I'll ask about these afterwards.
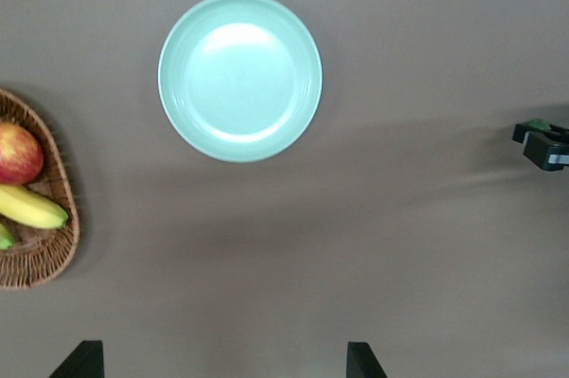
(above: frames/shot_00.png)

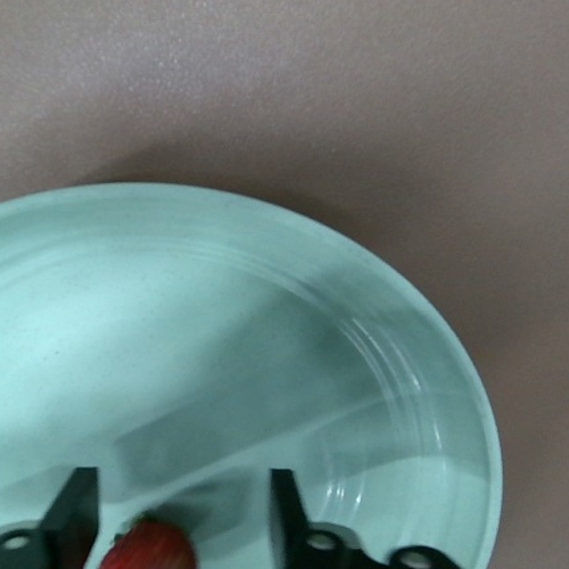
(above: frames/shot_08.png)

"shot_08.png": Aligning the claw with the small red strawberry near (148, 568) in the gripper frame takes 0.9 cm to the left and 1.2 cm down.
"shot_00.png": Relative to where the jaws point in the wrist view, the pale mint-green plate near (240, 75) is 18.0 cm up.
